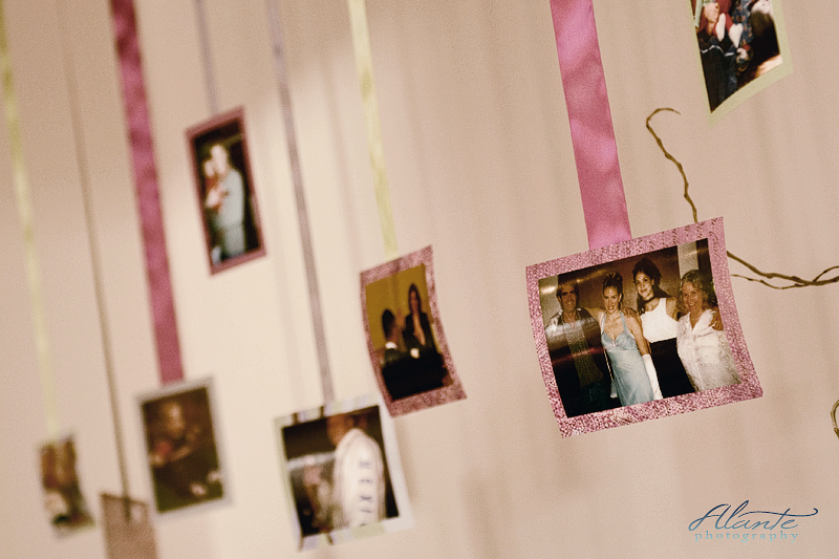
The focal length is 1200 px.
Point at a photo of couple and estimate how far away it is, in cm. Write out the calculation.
Position in the image: (408, 335)
Opposite edges: (393, 261), (421, 408)
Size in the image = sqrt((421 - 393)**2 + (408 - 261)**2) = 150 px
True size ~ 14.7 cm
Depth = focal length * true size / size in the image = 1200 * 14.7 / 150 = 117.6 cm
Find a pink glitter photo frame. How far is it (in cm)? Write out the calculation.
Position in the image: (589, 284)
Opposite edges: (537, 349), (730, 291)
Size in the image = sqrt((730 - 537)**2 + (349 - 291)**2) = 202 px
True size ~ 17.5 cm
Depth = focal length * true size / size in the image = 1200 * 17.5 / 202 = 104.0 cm
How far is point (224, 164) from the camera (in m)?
1.421
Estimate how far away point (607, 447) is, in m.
1.130
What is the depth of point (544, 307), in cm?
109.0
